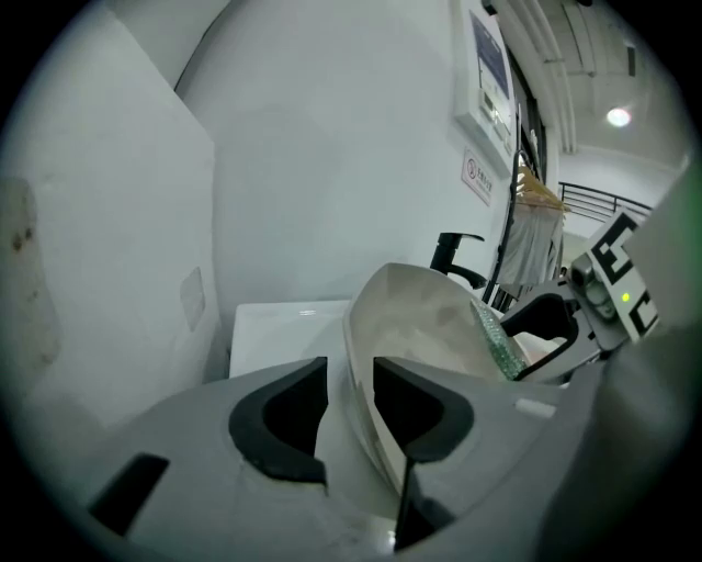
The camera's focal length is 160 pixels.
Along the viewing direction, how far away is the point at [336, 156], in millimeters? 241 mm, roughly.
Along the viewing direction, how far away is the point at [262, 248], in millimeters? 240 mm, roughly.
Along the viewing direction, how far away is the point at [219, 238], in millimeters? 201 mm, roughly.
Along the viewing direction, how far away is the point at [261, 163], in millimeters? 196 mm, roughly.
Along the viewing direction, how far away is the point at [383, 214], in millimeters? 320 mm, roughly.
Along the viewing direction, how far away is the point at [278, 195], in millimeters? 225 mm, roughly.
